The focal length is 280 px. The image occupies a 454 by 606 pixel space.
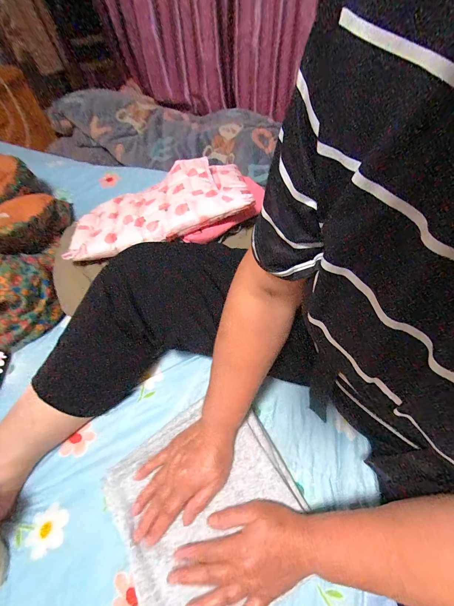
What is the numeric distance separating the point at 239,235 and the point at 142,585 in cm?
52.9

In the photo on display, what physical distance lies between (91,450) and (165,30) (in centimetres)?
137.8

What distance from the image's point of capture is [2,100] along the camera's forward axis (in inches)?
59.50

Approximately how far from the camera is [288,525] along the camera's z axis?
325 mm

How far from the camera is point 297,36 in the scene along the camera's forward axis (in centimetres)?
123.3

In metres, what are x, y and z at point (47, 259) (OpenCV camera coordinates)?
(-0.358, -0.087, 0.560)

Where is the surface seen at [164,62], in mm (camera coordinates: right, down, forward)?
(-271, -1037, 1214)

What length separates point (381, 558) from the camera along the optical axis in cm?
26.8

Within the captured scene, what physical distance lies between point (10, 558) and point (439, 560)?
0.50 meters

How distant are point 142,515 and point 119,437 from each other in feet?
0.37

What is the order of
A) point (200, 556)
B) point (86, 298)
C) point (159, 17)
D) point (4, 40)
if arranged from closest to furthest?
1. point (200, 556)
2. point (86, 298)
3. point (159, 17)
4. point (4, 40)

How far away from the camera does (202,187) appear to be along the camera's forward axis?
53.7 centimetres

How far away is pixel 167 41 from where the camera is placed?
109.3 centimetres

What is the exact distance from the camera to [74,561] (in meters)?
0.37

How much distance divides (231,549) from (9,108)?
2.19 m

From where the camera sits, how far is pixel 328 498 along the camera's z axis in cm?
38.3

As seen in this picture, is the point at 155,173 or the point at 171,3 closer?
the point at 155,173

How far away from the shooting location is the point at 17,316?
0.51 meters

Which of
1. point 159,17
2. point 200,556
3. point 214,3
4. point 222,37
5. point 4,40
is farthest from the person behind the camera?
point 4,40

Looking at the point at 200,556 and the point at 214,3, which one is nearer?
the point at 200,556

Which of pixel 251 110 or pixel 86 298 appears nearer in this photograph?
pixel 86 298

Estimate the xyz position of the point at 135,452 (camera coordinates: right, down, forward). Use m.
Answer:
(-0.134, 0.219, 0.411)

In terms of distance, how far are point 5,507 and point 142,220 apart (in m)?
0.49
